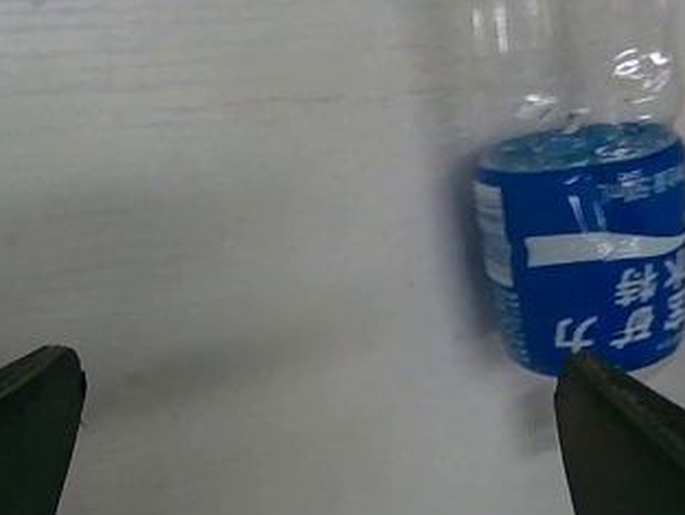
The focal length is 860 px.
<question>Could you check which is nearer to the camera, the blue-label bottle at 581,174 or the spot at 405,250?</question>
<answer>the blue-label bottle at 581,174</answer>
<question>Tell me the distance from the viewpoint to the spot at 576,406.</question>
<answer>0.137 meters</answer>
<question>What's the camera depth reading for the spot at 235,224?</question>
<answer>0.260 meters</answer>
